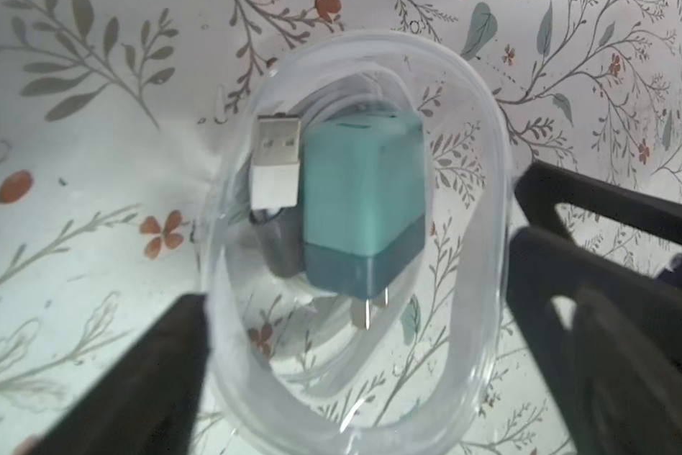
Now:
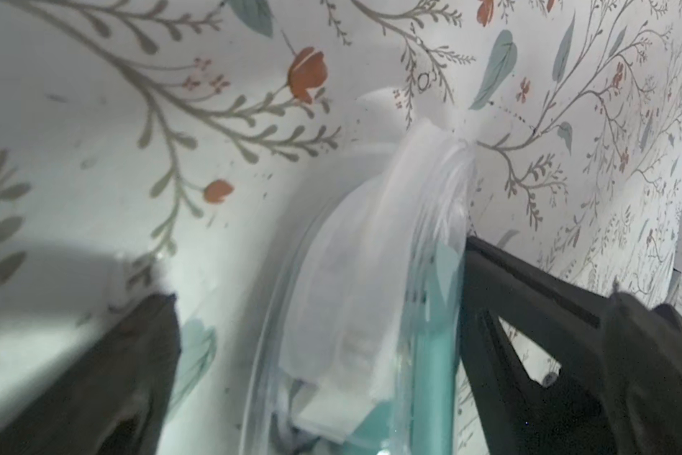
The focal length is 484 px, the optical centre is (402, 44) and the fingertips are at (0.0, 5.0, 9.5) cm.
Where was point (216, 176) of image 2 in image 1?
[274, 55]
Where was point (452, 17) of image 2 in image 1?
out of view
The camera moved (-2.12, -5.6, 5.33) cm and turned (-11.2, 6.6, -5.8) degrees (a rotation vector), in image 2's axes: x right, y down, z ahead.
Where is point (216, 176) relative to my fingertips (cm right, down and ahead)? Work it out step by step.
In image 1: (274, 55)
Lens distortion: small
Corrected for the turn = (274, 55) rotated by (11.2, -6.6, 5.8) degrees = (214, -59)
Disparity in y = -59 - 176 = -235 px
Pixels from centre = -59 - 44 = -103 px
Depth = (focal length * move down - pixels from centre * move ahead) / disparity = (484 * (-5.6) - (-103) * 5.33) / (-235) = (-2710.4 - (-548.99)) / (-235) = -2161.41 / (-235) = 9.2 cm
Right of the camera = (x - centre x) * depth / focal length = (216 - 402) * 9.2 / 484 = -3.5 cm
Down from the camera = (y - centre y) * depth / focal length = (176 - 44) * 9.2 / 484 = 2.5 cm
Offset = (right, down, depth) - fingertips = (-3.5, 2.5, 9.2) - (0.0, 5.0, 9.5) = (-3.5, -2.5, -0.3) cm
Is that point where the fingertips would close? no
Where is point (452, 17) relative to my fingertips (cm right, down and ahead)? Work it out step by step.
In image 1: out of view, so can't triangulate
Estimated depth ~ 14.7 cm
Right of the camera = (x - centre x) * depth / focal length = (452 - 402) * 14.7 / 484 = 1.5 cm
Down from the camera = (y - centre y) * depth / focal length = (17 - 44) * 14.7 / 484 = -0.8 cm
Offset = (right, down, depth) - fingertips = (1.5, -0.8, 14.7) - (0.0, 5.0, 9.5) = (1.5, -5.8, 5.2) cm
Is that point where the fingertips would close? no
